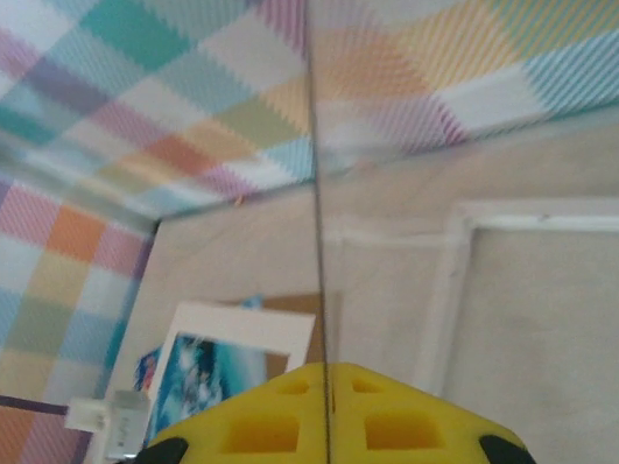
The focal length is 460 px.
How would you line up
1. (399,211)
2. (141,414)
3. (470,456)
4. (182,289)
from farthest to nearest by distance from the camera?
(182,289) → (399,211) → (141,414) → (470,456)

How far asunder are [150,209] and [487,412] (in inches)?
28.48

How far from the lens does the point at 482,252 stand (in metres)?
0.446

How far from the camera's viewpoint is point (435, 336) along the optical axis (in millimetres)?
445

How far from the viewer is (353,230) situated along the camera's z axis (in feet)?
1.874

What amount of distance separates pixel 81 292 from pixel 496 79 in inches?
31.02

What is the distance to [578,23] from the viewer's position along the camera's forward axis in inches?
13.84

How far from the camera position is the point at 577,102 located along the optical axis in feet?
1.399

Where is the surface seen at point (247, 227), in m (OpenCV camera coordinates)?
(-0.096, -0.007, 0.721)

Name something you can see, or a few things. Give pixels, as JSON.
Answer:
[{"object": "thin clear sheet", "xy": [315, 168]}]

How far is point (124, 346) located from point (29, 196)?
1.034ft

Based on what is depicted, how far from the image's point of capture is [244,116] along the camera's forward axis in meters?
0.558

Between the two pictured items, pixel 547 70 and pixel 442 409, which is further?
pixel 547 70

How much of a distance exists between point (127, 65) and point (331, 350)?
1.296ft

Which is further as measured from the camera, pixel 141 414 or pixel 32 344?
pixel 32 344

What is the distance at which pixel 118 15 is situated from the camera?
442mm

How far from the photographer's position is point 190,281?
30.15 inches

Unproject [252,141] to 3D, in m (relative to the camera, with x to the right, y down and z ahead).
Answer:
(-0.076, -0.121, 0.609)
